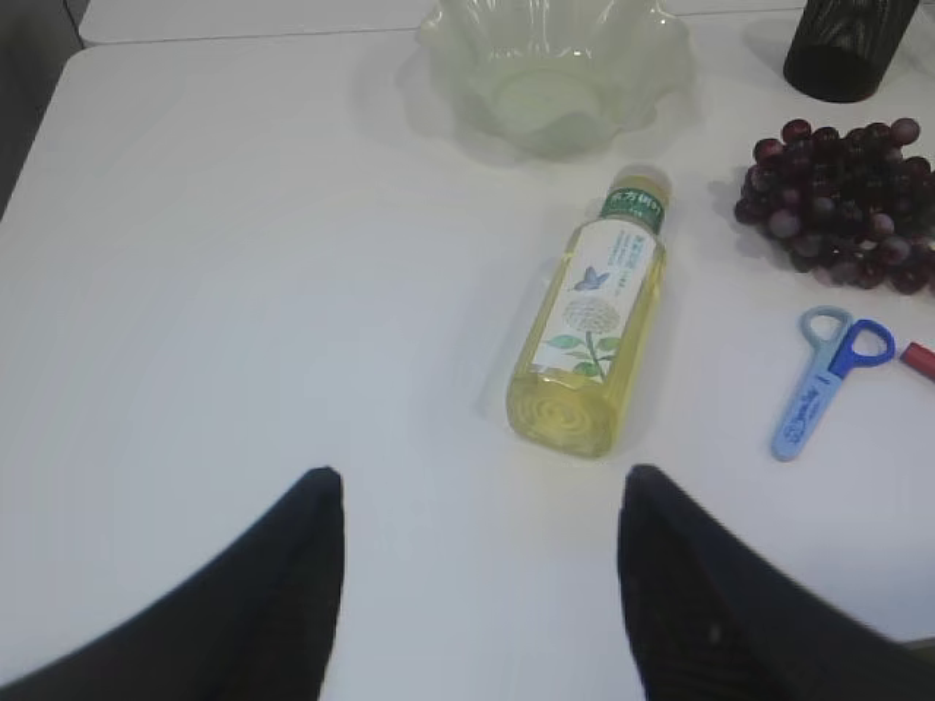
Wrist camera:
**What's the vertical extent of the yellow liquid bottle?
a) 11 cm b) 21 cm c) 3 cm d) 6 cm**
d)

